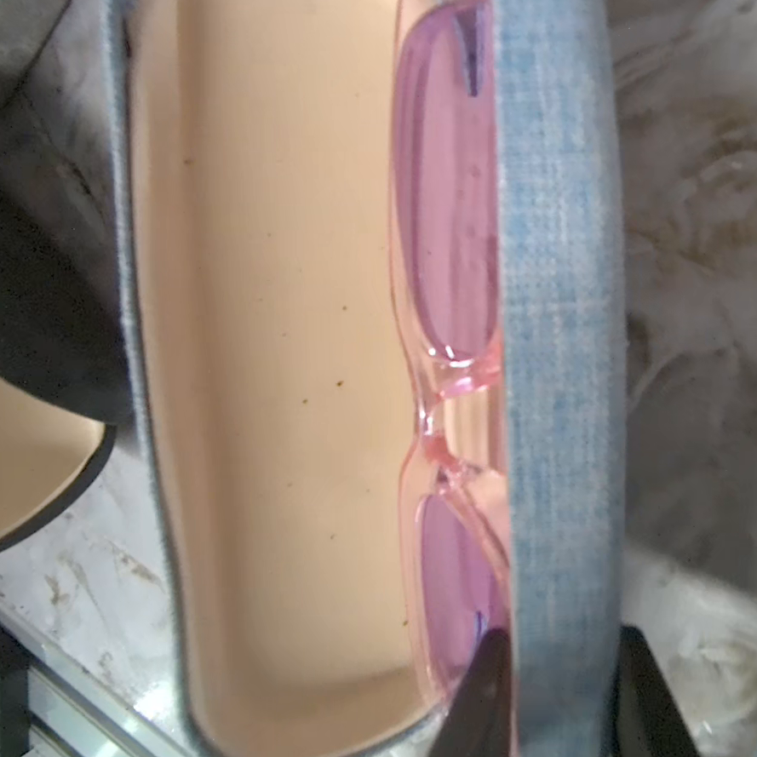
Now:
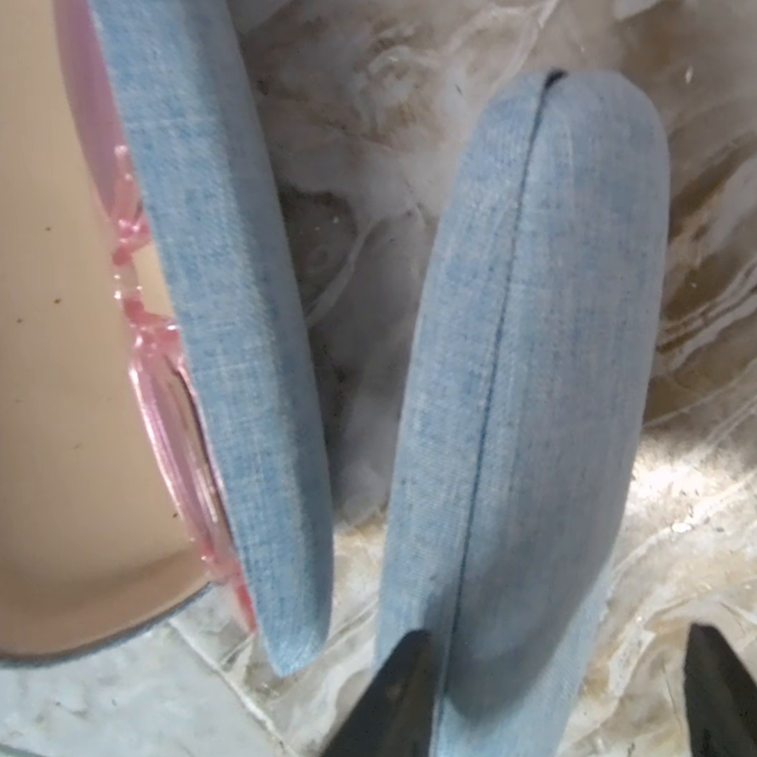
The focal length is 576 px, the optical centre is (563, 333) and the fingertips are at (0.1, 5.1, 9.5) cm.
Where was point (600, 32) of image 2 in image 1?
out of view
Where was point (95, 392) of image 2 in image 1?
[358, 483]
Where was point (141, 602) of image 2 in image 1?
[366, 722]
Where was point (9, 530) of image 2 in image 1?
[262, 625]
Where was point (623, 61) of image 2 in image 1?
out of view
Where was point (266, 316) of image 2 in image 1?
[609, 550]
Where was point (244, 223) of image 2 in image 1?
[611, 434]
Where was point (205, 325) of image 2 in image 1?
[543, 559]
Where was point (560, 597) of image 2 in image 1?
out of view
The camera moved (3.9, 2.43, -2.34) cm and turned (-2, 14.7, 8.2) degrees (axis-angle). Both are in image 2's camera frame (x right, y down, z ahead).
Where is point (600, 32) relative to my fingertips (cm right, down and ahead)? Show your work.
In image 1: out of view, so can't triangulate
Depth by eye ~ 12.7 cm
Right of the camera ~ 0.8 cm
Down from the camera ~ -6.2 cm
Offset = (right, down, depth) - fingertips = (0.8, -6.2, 12.7) - (0.1, 5.1, 9.5) = (0.7, -11.3, 3.2) cm
Between the fingers? no
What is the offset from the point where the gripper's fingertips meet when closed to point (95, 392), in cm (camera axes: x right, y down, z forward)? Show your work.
In image 1: (358, 483)
Lens distortion: small
With the camera's turn undone = (358, 483) rotated by (2, -14.7, -8.2) degrees = (201, 522)
Parallax in y = 522 - 392 = 130 px
Pixels from centre = 522 - 333 = 189 px
Depth = (focal length * move down - pixels from centre * move ahead) / parallax = (576 * 2.43 - 189 * (-2.34)) / 130 = (1399.68 - (-442.26)) / 130 = 1841.94 / 130 = 14.2 cm
Right of the camera = (x - centre x) * depth / focal length = (95 - 563) * 14.2 / 576 = -11.5 cm
Down from the camera = (y - centre y) * depth / focal length = (392 - 333) * 14.2 / 576 = 1.5 cm
Offset = (right, down, depth) - fingertips = (-11.5, 1.5, 14.2) - (0.1, 5.1, 9.5) = (-11.6, -3.6, 4.7) cm
Between the fingers? no
